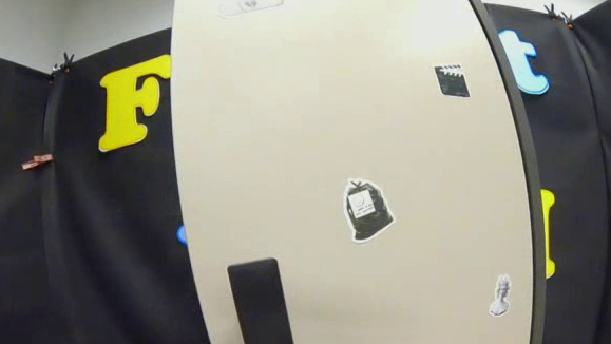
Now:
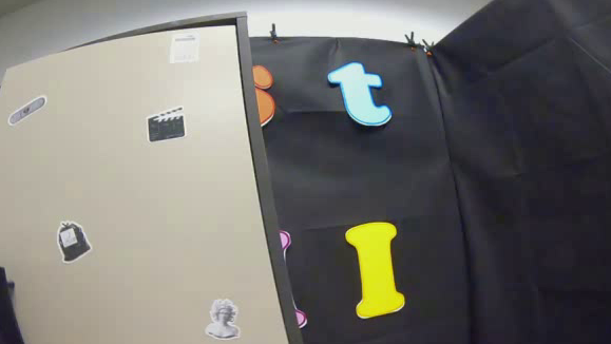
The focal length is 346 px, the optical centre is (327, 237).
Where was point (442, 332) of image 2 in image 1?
[578, 302]
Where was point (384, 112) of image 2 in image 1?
[542, 81]
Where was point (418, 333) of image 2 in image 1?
[561, 302]
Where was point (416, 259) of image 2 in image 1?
[565, 228]
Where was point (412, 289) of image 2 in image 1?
[560, 257]
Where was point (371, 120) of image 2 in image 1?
[532, 89]
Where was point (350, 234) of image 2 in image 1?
hidden
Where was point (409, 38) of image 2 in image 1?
[550, 9]
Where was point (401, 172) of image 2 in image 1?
[560, 143]
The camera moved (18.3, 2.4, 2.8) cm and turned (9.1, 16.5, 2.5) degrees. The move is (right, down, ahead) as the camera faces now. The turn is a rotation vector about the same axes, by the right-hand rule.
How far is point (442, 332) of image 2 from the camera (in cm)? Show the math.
Match in image 1: (578, 302)
Lens distortion: too large to triangulate
Depth by eye ≈ 95.2 cm
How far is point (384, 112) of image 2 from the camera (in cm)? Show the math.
Match in image 1: (542, 81)
Lens distortion: too large to triangulate
Depth by eye ≈ 94.6 cm
